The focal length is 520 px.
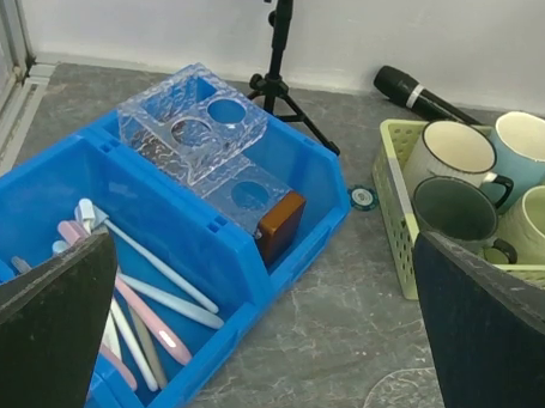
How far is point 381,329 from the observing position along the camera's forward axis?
1.763 feet

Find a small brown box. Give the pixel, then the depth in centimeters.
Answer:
[280,226], 50.7 centimeters

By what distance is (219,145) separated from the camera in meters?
0.464

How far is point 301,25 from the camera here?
730mm

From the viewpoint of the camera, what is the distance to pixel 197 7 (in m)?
0.708

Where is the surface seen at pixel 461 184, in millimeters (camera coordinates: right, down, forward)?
(206, -21, 566)

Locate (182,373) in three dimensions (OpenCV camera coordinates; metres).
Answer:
(-0.073, 0.137, 0.424)

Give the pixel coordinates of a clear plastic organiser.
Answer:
(195,132)

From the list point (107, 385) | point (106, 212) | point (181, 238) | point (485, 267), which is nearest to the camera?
point (485, 267)

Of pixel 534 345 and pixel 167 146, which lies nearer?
pixel 534 345

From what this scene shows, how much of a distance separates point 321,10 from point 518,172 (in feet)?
1.114

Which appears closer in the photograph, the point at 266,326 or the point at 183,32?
the point at 266,326

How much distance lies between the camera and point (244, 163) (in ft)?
1.814

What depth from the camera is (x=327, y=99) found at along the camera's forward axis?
30.01 inches

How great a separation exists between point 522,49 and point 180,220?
59.7 cm

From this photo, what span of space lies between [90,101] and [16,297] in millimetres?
642

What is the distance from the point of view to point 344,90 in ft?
2.577

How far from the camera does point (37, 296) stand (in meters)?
0.098

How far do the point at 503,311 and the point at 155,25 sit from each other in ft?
2.365
